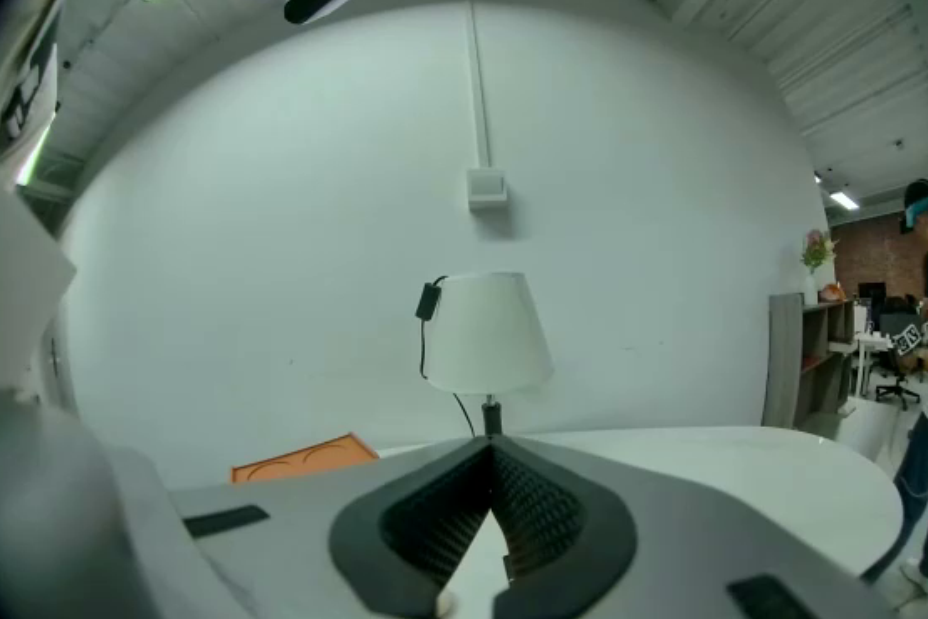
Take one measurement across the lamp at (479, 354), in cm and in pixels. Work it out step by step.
Physical size: about 18.6 cm
Edges: (427, 358), (547, 349)
Apparent size = sqrt((547 - 427)^2 + (358 - 349)^2) = 120 px
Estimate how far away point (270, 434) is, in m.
0.523
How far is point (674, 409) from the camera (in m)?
0.600
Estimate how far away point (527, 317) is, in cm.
37.1
